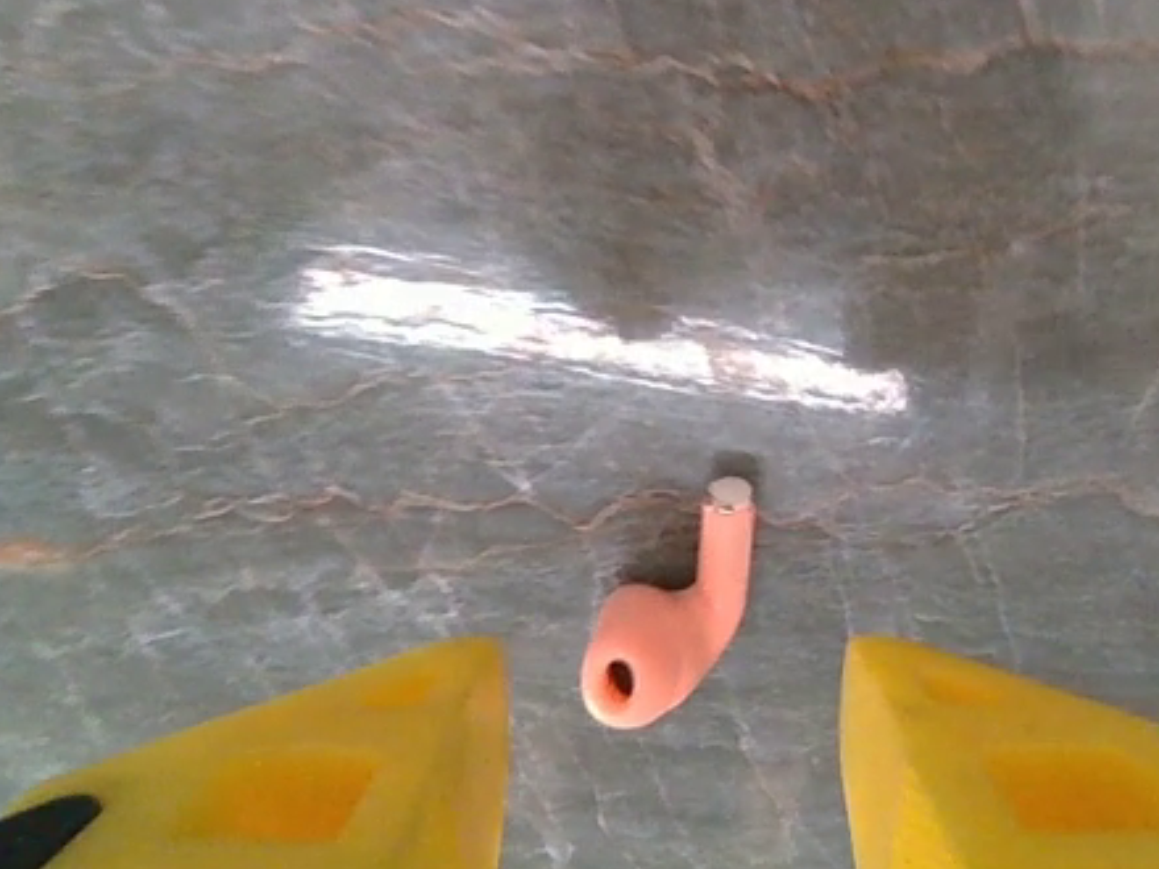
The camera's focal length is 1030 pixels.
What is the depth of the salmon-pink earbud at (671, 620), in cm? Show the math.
True size ≈ 2.8 cm
Edge pixels: (588, 710), (755, 531)
Size in pixels = √((755 - 588)² + (710 - 531)²) = 245 px
Depth = focal length × true size / size in pixels = 1030 × 2.8 / 245 = 11.8 cm
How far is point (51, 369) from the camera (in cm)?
13.2
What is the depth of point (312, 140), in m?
0.110
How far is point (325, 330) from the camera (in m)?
0.122
